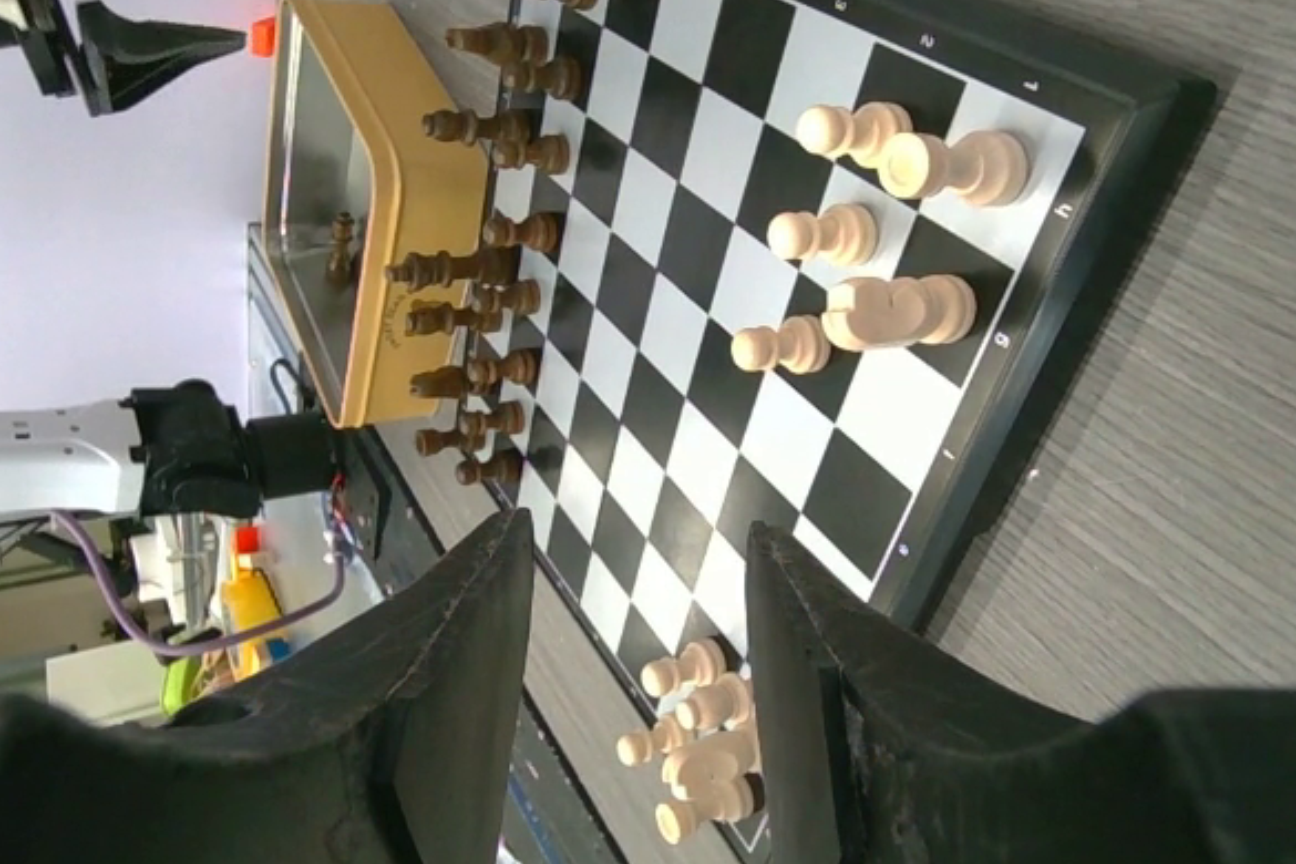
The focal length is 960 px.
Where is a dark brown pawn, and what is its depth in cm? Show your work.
Position in the image: (539, 231)
Edge pixels: (484, 233), (559, 233)
Size in pixels = 559 - 484 = 75 px
Real size ≈ 3.0 cm
Distance = focal length · real size / size in pixels = 960 · 3.0 / 75 = 38.4 cm
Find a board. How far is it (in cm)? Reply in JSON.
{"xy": [747, 25], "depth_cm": 27.5}
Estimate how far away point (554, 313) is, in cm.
39.6
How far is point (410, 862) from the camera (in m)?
0.08
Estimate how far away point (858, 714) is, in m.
0.07
